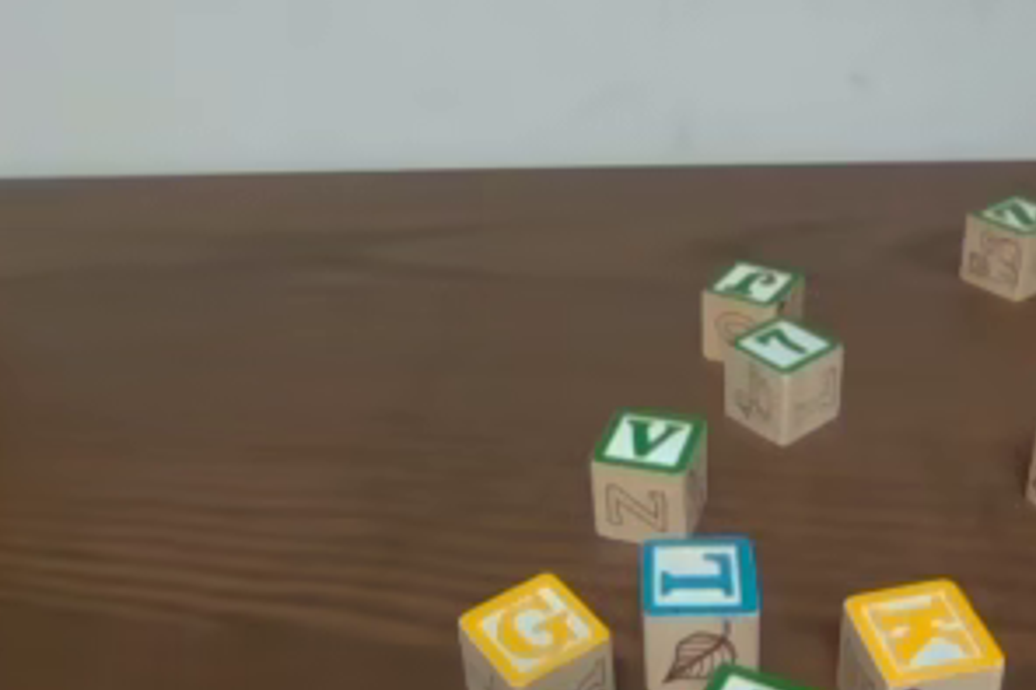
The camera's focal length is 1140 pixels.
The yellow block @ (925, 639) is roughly 1.2 inches across.
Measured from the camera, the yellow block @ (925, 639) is 10.9 inches away.
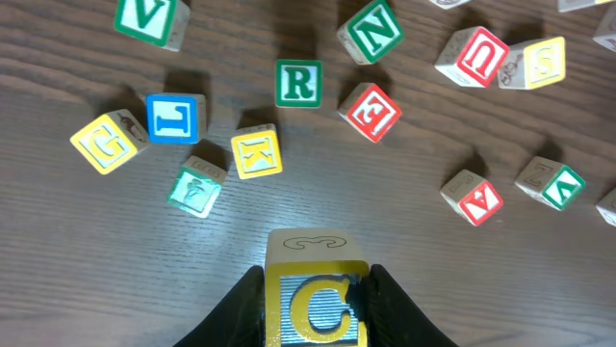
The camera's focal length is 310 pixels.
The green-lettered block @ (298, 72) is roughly 1.2 inches across.
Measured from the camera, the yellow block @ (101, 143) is 7.8 inches away.
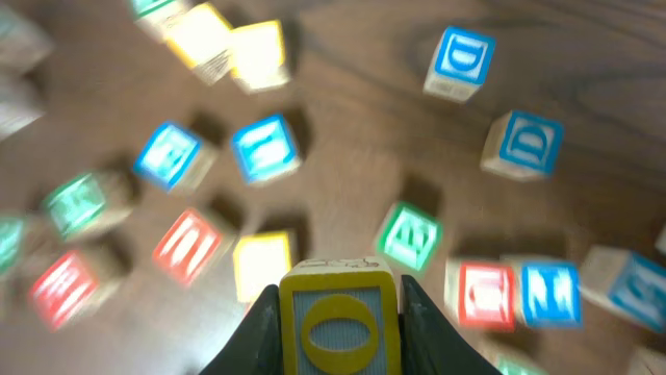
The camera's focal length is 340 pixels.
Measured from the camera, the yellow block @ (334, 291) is 3.3 inches away.
